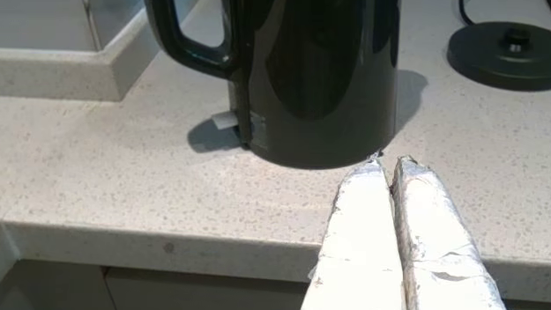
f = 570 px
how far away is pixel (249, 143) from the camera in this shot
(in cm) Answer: 47 centimeters.
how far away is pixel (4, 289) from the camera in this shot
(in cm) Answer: 45 centimeters.
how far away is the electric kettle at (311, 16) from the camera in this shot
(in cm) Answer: 38 centimeters.
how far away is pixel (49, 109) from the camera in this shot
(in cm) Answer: 57 centimeters.
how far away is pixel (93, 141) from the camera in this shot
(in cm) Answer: 52 centimeters.
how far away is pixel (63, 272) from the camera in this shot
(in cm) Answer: 45 centimeters.
